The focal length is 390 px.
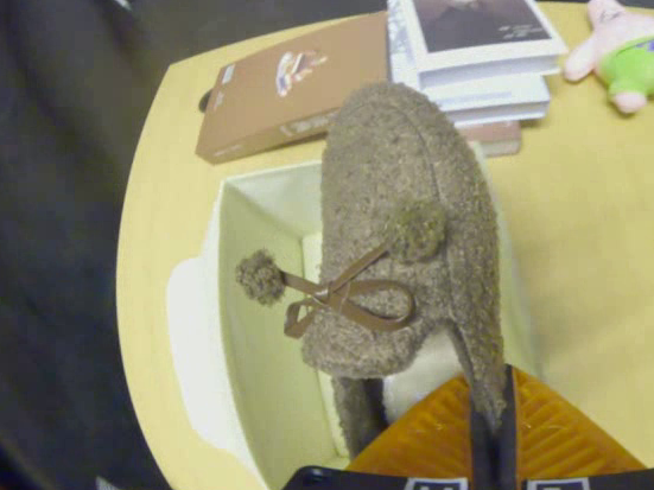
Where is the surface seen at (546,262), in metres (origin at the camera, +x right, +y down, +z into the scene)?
(0.225, 0.024, 0.356)

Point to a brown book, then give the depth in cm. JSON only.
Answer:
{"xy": [285, 90], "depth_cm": 46.1}

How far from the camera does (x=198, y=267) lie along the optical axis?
19.77 inches

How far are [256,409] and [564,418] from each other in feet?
0.770

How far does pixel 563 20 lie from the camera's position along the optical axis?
1.511 feet

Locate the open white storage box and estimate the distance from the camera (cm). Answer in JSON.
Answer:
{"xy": [255, 318], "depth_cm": 31.1}

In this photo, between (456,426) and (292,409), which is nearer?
(456,426)

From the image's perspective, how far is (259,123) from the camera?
0.457 meters

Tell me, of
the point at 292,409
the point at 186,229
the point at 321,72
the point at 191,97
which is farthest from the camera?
the point at 191,97

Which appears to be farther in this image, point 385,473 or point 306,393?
point 306,393

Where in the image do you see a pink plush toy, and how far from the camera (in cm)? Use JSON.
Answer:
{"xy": [637, 64], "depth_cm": 30.7}

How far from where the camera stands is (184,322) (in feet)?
1.584

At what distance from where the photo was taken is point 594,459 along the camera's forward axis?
0.065 metres

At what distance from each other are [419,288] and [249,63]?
21.36 inches

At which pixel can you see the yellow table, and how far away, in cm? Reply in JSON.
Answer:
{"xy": [611, 259], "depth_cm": 33.1}

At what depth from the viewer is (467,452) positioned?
0.277 ft

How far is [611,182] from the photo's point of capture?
35.4 cm

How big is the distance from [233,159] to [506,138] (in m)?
0.359

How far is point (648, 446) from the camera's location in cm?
25.5

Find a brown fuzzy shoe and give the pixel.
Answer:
(405,199)

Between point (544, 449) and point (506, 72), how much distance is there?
0.411 metres

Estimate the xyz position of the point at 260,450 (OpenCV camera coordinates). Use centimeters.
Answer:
(-6.8, 16.6, 24.9)
